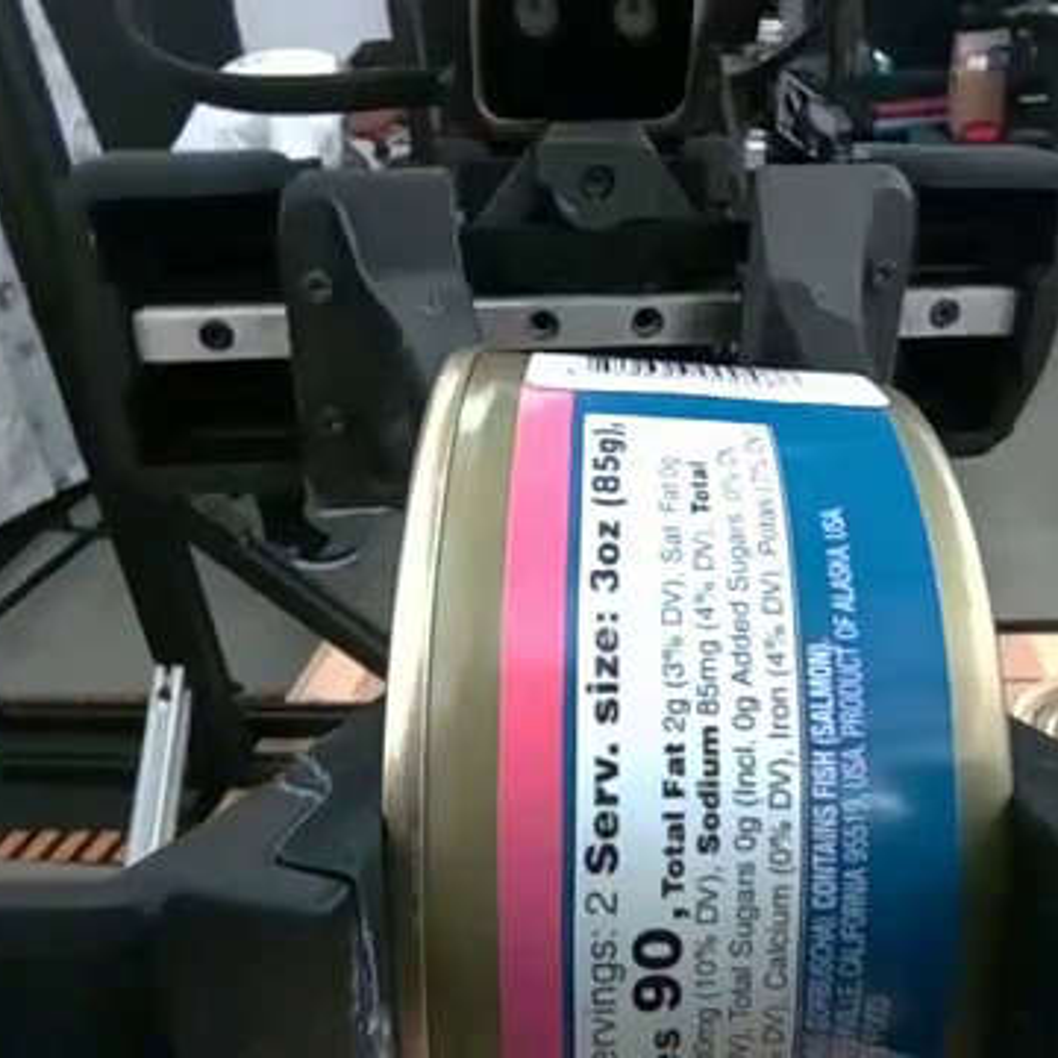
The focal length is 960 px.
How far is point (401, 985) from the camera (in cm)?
6.7
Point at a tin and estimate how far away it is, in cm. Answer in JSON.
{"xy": [697, 765], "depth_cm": 6.7}
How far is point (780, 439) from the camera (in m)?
0.080
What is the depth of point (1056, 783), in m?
0.071
